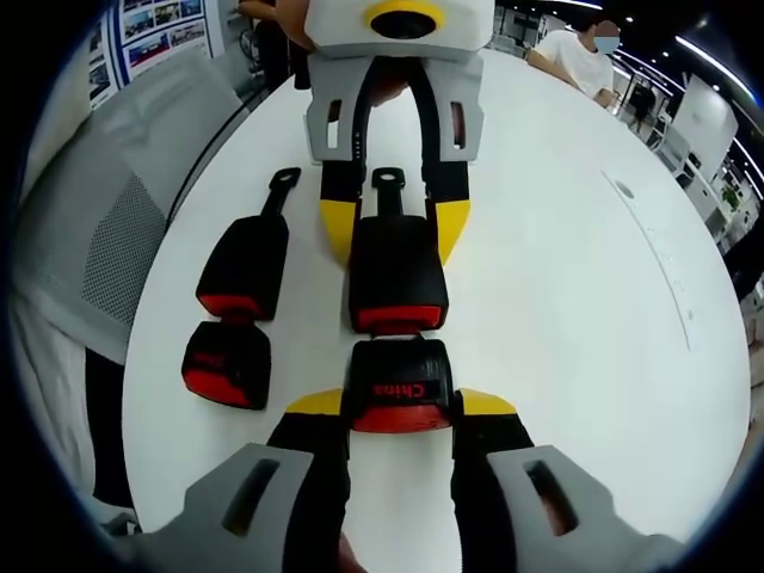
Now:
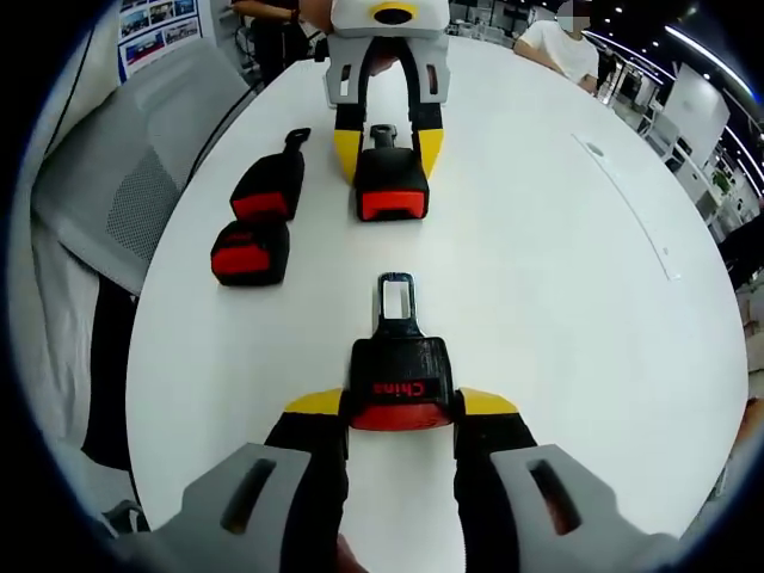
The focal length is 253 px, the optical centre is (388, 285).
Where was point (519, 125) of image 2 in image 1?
[545, 162]
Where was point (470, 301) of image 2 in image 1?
hidden
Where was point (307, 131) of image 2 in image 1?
[296, 173]
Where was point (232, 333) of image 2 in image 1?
[219, 453]
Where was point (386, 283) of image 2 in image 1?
hidden
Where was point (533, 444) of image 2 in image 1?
on the gripper
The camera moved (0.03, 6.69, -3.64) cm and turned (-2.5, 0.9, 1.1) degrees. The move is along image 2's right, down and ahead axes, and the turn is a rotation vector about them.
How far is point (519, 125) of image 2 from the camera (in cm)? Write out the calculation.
In image 1: (545, 162)
Lens distortion: too large to triangulate
Estimated depth ≈ 30.0 cm
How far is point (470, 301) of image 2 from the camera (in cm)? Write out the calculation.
In image 1: hidden, so can't triangulate
Estimated depth ≈ 15.8 cm
